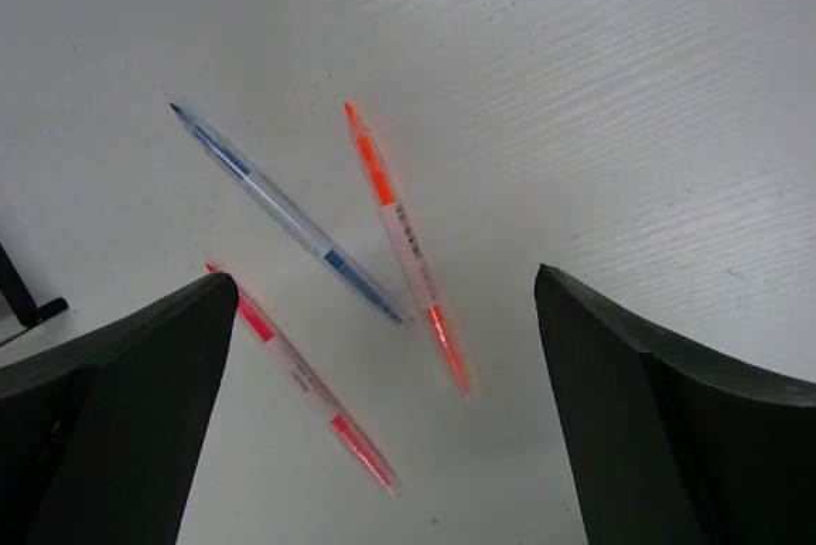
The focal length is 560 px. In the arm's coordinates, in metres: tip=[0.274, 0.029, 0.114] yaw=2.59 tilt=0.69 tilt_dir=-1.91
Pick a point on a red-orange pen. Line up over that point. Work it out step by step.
Red-orange pen: at (290, 361)
Going straight down, the gripper lands at: (431, 211)
Offset right in the picture ≈ -0.069 m
Offset up in the picture ≈ -0.075 m
Picture right, in the arm's axes = (cos(yaw), sin(yaw)) = (cos(2.59), sin(2.59)) = (-0.852, 0.524)
Picture up, in the arm's axes = (-sin(yaw), cos(yaw)) = (-0.524, -0.852)
Move = offset right × picture right + offset up × picture up = -0.069 × (-0.852, 0.524) + (-0.075) × (-0.524, -0.852) = (0.098, 0.028) m
Target = tip + move = (0.274, 0.029) + (0.098, 0.028) = (0.372, 0.057) m
Distance to move = √(0.098² + 0.028²) = 0.102 m
Already lined up (within 0.02 m)? 0.102 ≥ 0.02, so no
